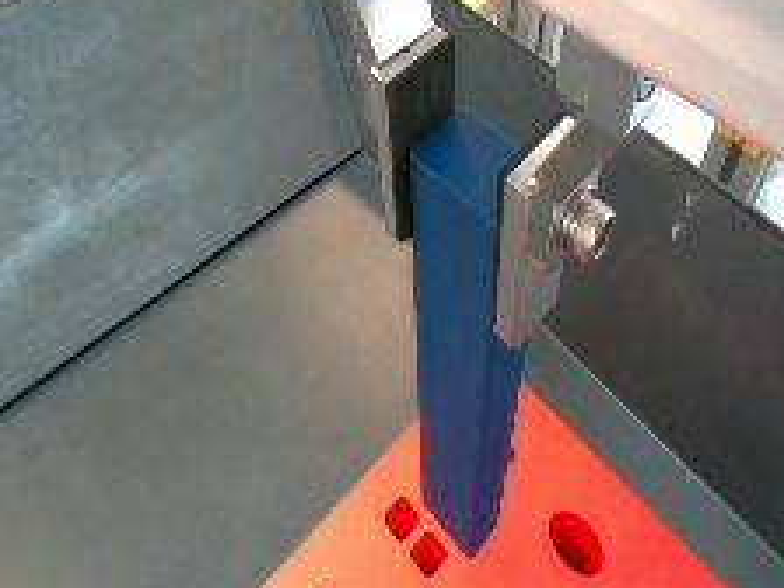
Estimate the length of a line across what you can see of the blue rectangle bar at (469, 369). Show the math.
Real size: about 15.4 cm
Endpoints: (461, 110), (476, 547)
Size in pixels = sqrt((476 - 461)^2 + (547 - 110)^2) = 437 px
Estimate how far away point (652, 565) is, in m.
0.34
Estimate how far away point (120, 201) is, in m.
0.47
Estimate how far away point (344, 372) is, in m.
0.46
